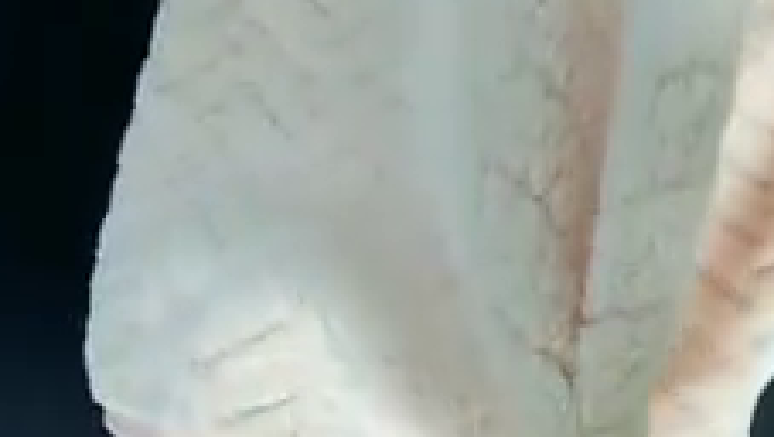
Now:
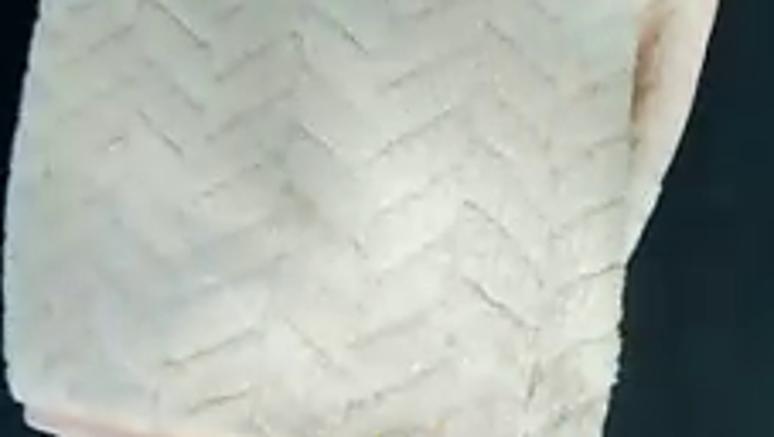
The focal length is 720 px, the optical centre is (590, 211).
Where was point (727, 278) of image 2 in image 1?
out of view
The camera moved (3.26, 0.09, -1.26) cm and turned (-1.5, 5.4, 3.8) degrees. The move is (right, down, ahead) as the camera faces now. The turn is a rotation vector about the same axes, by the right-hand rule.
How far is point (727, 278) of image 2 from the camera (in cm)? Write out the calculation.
Same point in image 1: out of view, so can't triangulate
Depth by eye ≈ 22.4 cm
